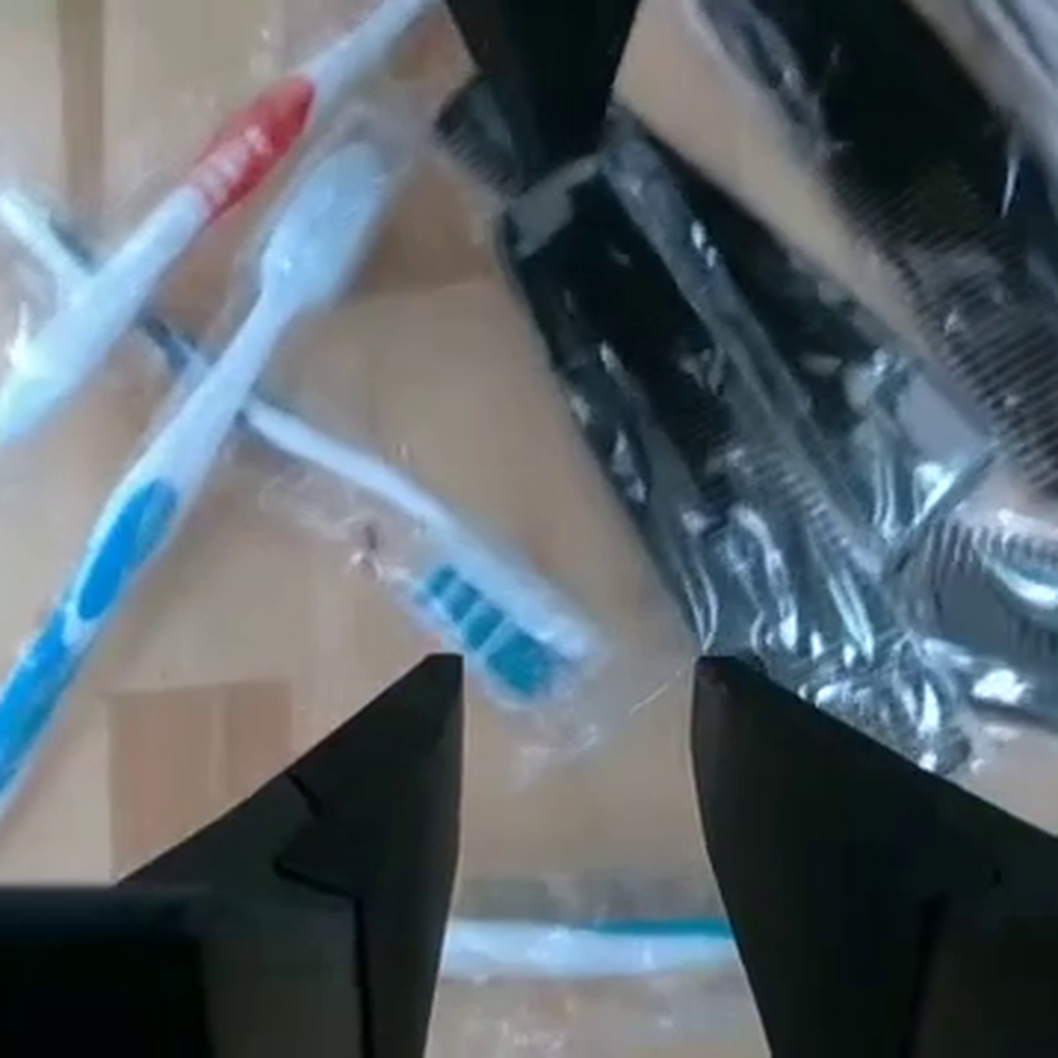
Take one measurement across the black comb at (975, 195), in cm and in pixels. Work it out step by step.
Actual span ≈ 2.9 cm
Endpoints: (891, 261), (1024, 158)
Span in the image = √((1024 − 891)² + (261 − 158)²) = 168 px
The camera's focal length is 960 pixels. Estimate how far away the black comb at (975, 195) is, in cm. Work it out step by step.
Depth = focal length × actual span / span in the image = 960 × 2.9 / 168 = 16.6 cm
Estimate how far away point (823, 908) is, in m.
0.073
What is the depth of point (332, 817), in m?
0.067
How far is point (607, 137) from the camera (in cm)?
18.9
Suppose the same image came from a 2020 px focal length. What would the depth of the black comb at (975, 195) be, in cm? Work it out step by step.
Depth = focal length × actual span / span in the image = 2020 × 2.9 / 168 = 34.9 cm
